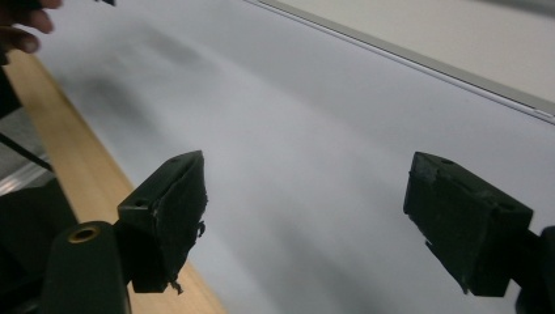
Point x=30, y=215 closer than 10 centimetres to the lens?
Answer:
No.
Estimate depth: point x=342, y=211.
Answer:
17.8 centimetres.
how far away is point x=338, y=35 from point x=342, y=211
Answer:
17.3 centimetres.
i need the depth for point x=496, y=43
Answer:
21.1 centimetres.
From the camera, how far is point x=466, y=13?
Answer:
23.4 centimetres.
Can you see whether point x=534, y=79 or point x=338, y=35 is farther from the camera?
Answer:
Point x=338, y=35.
